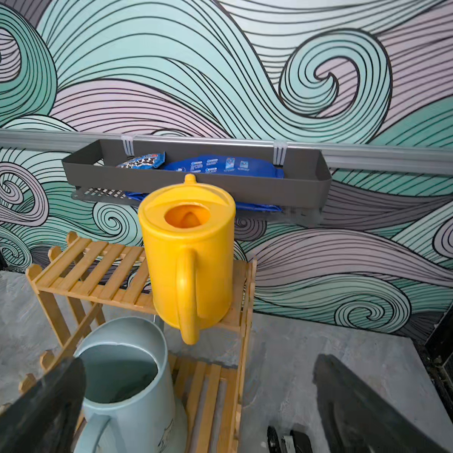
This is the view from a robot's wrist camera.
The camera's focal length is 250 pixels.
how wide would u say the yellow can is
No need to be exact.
approximately 8 centimetres

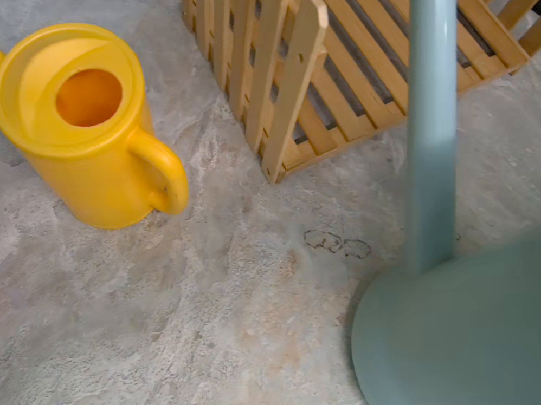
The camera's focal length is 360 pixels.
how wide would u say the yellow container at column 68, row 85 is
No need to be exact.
approximately 8 centimetres

